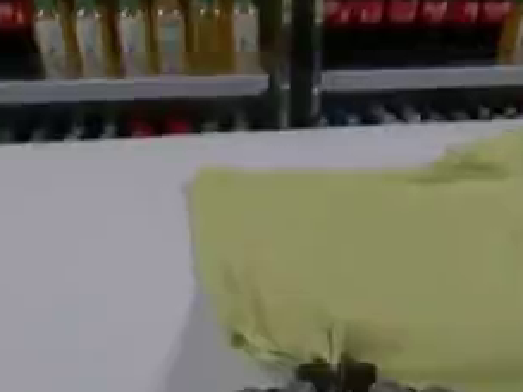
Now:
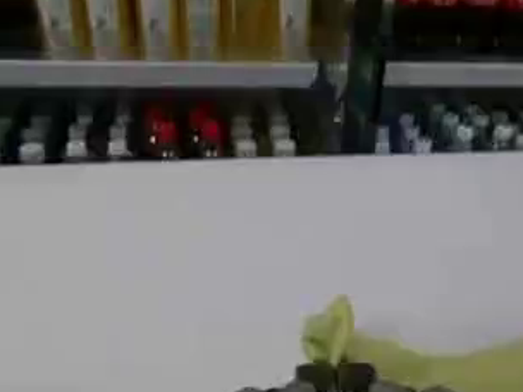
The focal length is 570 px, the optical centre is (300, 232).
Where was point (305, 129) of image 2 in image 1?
hidden
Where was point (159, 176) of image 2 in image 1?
[129, 149]
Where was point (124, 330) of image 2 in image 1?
[104, 226]
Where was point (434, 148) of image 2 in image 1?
hidden
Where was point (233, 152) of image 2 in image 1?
hidden
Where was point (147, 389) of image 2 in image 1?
[116, 250]
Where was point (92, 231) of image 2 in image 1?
[83, 179]
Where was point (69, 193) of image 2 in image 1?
[68, 160]
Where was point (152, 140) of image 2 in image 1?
hidden
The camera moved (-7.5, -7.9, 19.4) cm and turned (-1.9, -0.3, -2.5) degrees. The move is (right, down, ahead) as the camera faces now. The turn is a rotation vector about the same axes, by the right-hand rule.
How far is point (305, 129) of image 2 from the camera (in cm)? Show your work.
Same point in image 1: hidden, so can't triangulate
Estimated depth ≈ 110.5 cm
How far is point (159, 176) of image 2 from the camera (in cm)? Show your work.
Same point in image 1: (129, 149)
Lens distortion: small
With the camera's turn undone = (129, 149) rotated by (1.9, 0.3, 2.5) degrees = (136, 122)
Parallax in y = 122 - 176 = -54 px
Pixels from centre = 122 - 232 = -110 px
Depth = (focal length × move down - pixels from centre × move ahead) / parallax = (570 × (-7.9) - (-110) × 19.4) / (-54) = (-4503 - (-2134)) / (-54) = -2369 / (-54) = 43.9 cm
